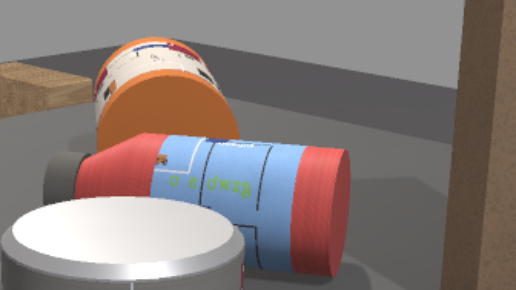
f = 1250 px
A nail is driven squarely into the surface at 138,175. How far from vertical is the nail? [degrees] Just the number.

56

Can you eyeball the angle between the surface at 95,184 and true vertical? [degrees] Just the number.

21

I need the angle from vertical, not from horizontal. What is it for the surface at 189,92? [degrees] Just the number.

0

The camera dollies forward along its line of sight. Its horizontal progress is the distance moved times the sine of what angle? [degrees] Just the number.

76

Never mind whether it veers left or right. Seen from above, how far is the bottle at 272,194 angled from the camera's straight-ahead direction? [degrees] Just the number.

78

